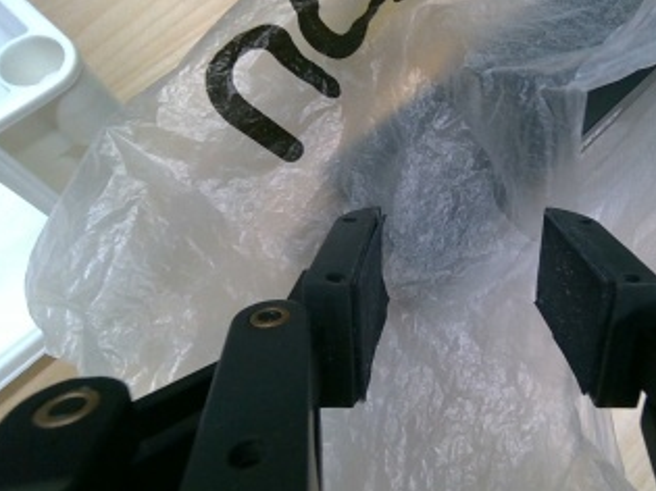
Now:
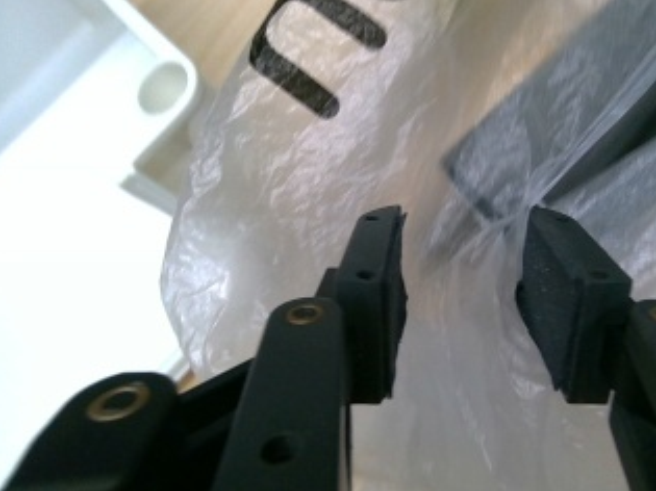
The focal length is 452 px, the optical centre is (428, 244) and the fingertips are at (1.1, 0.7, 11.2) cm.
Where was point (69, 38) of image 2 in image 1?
out of view
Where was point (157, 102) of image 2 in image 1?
[21, 76]
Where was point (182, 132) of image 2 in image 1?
[49, 110]
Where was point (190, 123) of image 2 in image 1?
[60, 102]
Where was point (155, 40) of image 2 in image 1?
[26, 13]
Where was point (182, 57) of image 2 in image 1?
[58, 33]
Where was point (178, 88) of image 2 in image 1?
[50, 65]
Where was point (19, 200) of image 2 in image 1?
out of view
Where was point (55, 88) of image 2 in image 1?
out of view
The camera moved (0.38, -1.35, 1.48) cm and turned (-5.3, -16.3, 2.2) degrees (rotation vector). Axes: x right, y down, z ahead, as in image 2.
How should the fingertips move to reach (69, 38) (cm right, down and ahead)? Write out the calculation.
Match in image 1: out of view, so can't triangulate
Depth by eye ~ 24.1 cm
Right of the camera ~ -19.4 cm
Down from the camera ~ -11.1 cm
From the fingertips = (right, down, depth) - fingertips = (-19.4, -11.1, 24.1) - (1.1, 0.7, 11.2) = (-20.5, -11.8, 12.9) cm
Between the fingers? no
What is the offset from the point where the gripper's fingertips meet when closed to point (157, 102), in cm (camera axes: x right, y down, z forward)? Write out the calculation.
Match in image 1: (21, 76)
Lens distortion: small
Without the rotation = (21, 76) rotated by (5.3, 16.3, -2.2) degrees = (196, 74)
Parallax in x = 196 - 157 = 39 px
Pixels from centre = 196 - 428 = -232 px
Depth = (focal length * move right - pixels from centre * move ahead) / parallax = (452 * 0.38 - (-232) * 1.48) / 39 = (171.76 - (-343.36)) / 39 = 515.12 / 39 = 13.2 cm
Right of the camera = (x - centre x) * depth / focal length = (157 - 428) * 13.2 / 452 = -7.9 cm
Down from the camera = (y - centre y) * depth / focal length = (102 - 244) * 13.2 / 452 = -4.1 cm
From the fingertips = (right, down, depth) - fingertips = (-7.9, -4.1, 13.2) - (1.1, 0.7, 11.2) = (-9.0, -4.8, 2.0) cm
Between the fingers? no
